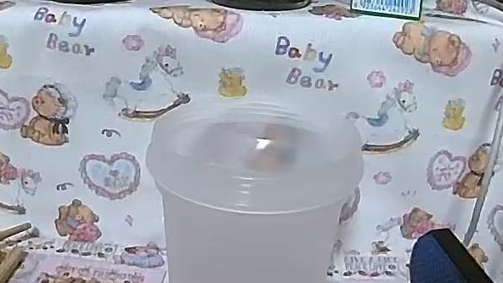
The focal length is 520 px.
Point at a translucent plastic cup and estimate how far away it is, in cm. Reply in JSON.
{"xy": [253, 181], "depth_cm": 19.4}
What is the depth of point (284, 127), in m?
0.28
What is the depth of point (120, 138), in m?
0.30
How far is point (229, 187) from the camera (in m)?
0.20
